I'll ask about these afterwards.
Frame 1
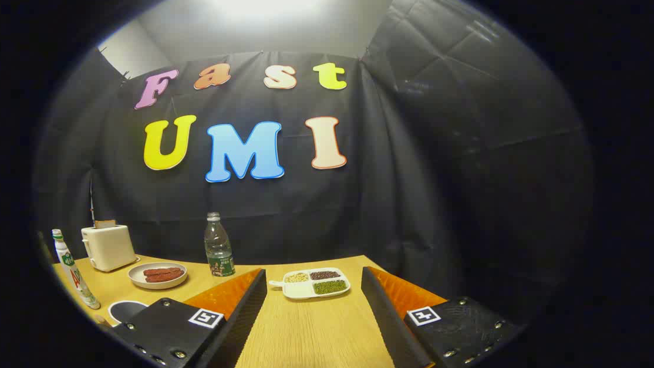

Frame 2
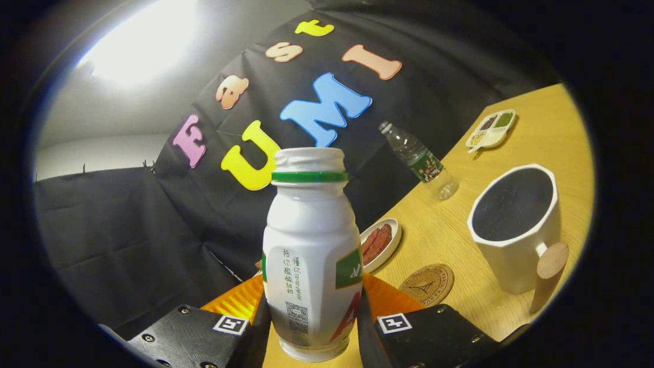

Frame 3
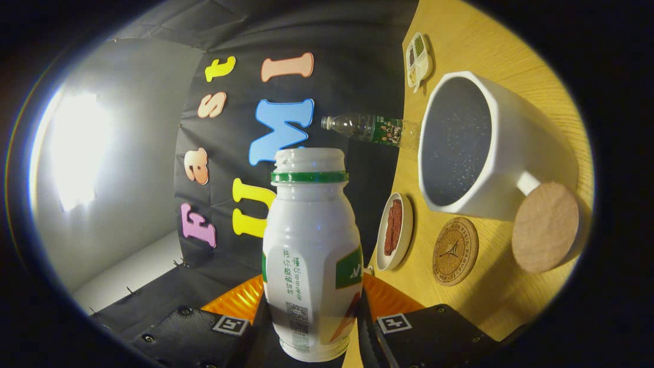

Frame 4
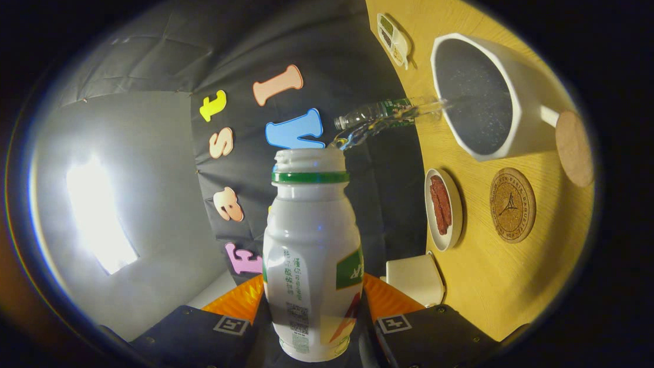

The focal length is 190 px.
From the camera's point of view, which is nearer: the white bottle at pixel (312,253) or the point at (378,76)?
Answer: The white bottle at pixel (312,253) sits closer.
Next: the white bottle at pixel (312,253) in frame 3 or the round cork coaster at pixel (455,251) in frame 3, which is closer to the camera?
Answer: The white bottle is closest.
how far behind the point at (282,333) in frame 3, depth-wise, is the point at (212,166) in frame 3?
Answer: Just about 0.81 meters.
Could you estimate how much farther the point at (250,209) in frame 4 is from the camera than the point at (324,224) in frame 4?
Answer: That's about 0.88 meters.
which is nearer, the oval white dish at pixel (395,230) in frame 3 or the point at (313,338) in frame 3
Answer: The point at (313,338) in frame 3 is the nearer one.
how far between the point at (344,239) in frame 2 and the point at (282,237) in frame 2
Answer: About 0.03 meters.
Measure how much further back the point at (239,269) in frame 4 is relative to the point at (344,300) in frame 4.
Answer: Something like 0.97 meters.
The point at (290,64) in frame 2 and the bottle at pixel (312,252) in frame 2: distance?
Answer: Around 1.07 meters, point to point.
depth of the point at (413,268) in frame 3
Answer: The camera is 0.23 meters from the point at (413,268) in frame 3.
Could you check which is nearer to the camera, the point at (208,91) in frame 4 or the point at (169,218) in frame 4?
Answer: The closer one is the point at (208,91) in frame 4.
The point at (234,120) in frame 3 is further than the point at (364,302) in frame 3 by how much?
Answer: Just about 0.77 meters.
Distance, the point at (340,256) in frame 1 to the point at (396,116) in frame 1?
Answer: roughly 0.82 meters
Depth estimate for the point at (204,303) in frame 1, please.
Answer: Around 0.07 meters.
